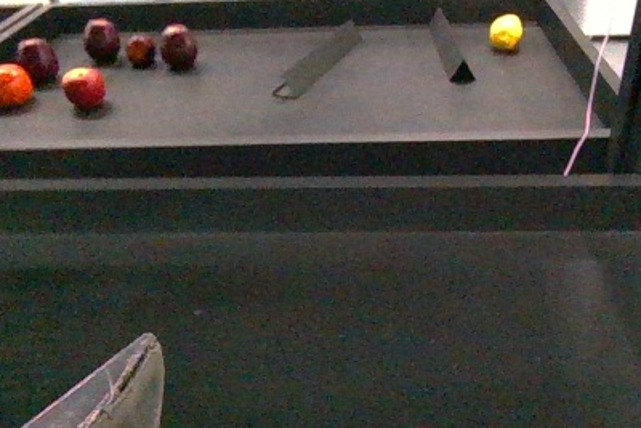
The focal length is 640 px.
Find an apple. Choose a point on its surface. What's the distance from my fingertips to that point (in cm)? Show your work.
Where the fingertips would meet: at (422, 362), depth ≈ 10.0 cm
Apple: at (85, 82), depth ≈ 114.6 cm
Forward = object depth - fingertip depth = 114.6 - 10.0 = 104.6 cm
Right of the fingertips ≈ -52.4 cm
Down from the fingertips ≈ -27.0 cm
Distance = √(forward² + right² + down²) = √(104.6² + (-52.4)² + (-27.0)²) = 120.1 cm
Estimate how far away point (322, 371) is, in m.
0.636
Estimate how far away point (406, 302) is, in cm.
72.4
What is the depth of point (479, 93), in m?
1.183
